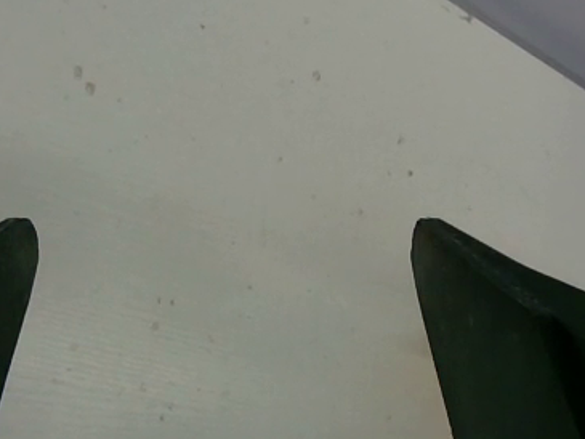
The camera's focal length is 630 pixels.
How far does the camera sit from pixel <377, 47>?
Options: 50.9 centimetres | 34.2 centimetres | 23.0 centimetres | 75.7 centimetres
50.9 centimetres
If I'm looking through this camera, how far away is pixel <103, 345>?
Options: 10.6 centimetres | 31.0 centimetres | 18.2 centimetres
31.0 centimetres
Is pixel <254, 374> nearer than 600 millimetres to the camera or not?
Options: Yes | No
Yes
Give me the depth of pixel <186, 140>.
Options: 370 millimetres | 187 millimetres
370 millimetres
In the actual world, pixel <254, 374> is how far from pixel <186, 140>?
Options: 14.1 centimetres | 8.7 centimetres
14.1 centimetres
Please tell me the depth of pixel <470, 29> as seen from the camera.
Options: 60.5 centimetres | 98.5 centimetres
60.5 centimetres
